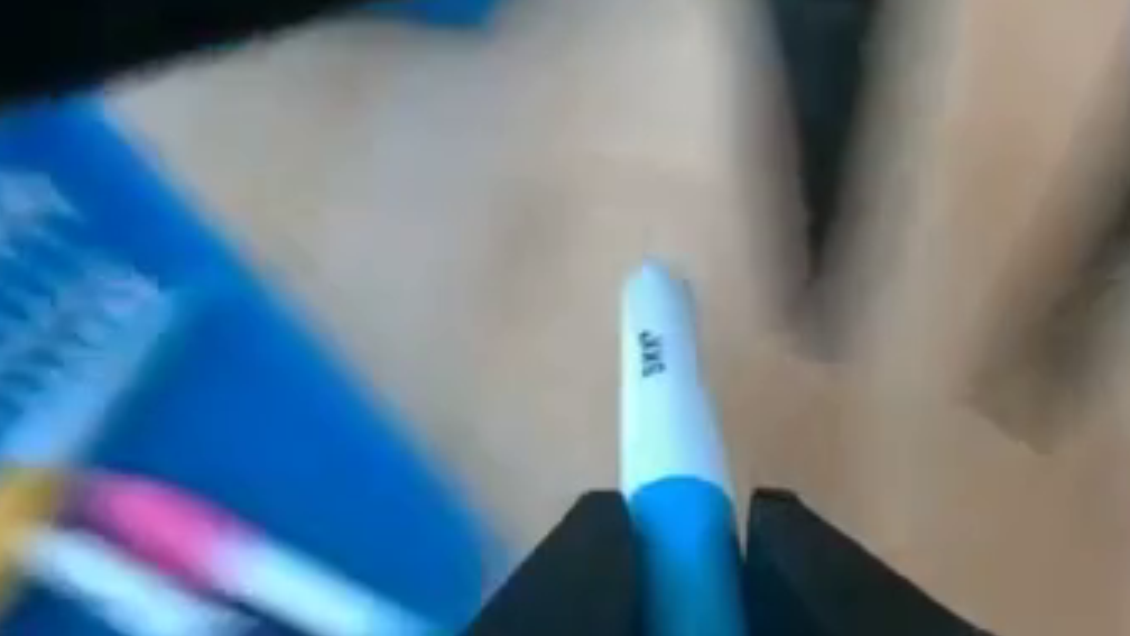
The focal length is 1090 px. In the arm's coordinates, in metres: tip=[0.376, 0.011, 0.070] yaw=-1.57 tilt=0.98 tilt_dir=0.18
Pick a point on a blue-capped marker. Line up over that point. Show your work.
Blue-capped marker: at (674, 479)
Spot straight below the gripper: (696, 547)
Error right in the image ≈ 0.001 m
Error up in the image ≈ 0.000 m
Image right, in the arm's axes = (cos(yaw), sin(yaw)) = (cos(-1.57), sin(-1.57)) = (0.001, -1.000)
Image up, in the arm's axes = (-sin(yaw), cos(yaw)) = (1.000, 0.001)
Move = error right × image right + error up × image up = 0.001 × (0.001, -1.000) + 0.000 × (1.000, 0.001) = (0.000, -0.001) m
Target = tip + move = (0.376, 0.011) + (0.000, -0.001) = (0.376, 0.010) m
Length of the move = √(0.000² + (-0.001)²) = 0.001 m
Lined up already (within 0.02 m)? 0.001 < 0.02, so yes
